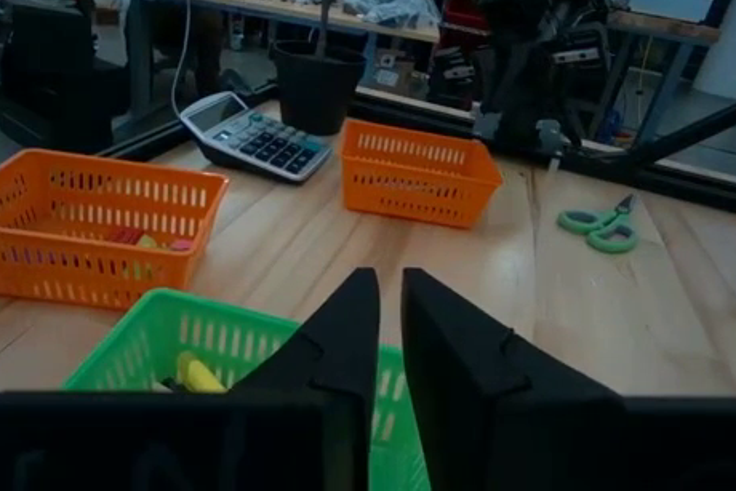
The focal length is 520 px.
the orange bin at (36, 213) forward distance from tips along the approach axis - 10 inches.
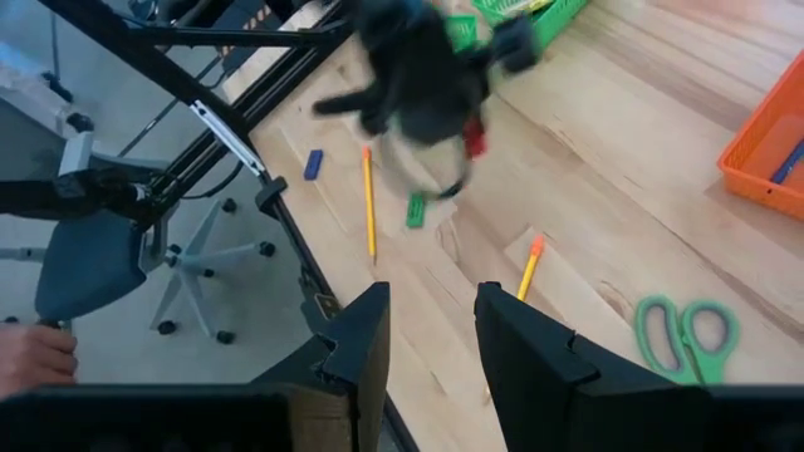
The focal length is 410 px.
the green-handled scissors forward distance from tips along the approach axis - 7 inches.
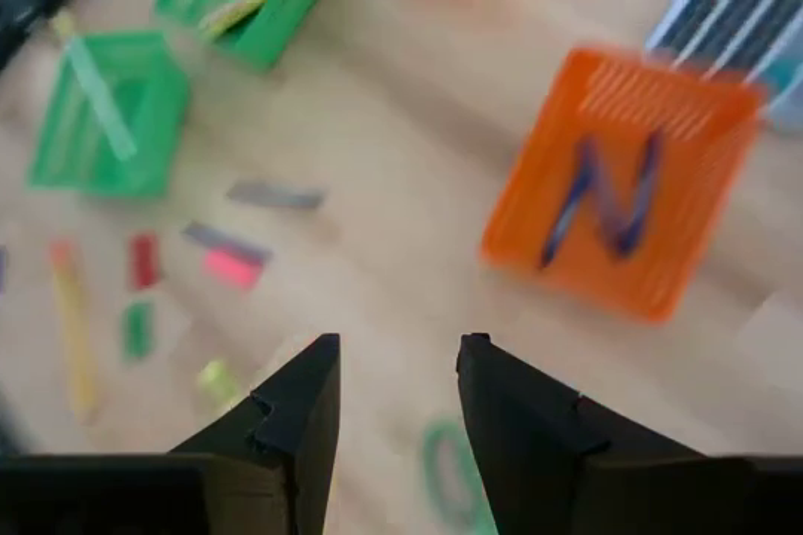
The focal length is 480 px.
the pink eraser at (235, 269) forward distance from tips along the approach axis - 11 inches.
